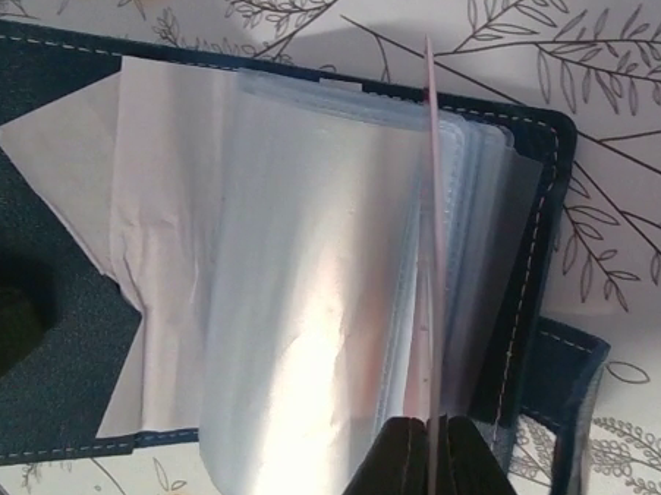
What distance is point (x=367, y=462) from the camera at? 7.8cm
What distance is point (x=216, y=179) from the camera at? 15.0cm
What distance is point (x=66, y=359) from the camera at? 16.2cm
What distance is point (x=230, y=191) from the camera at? 14.1cm
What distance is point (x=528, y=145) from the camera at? 11.5cm
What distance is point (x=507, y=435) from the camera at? 12.6cm
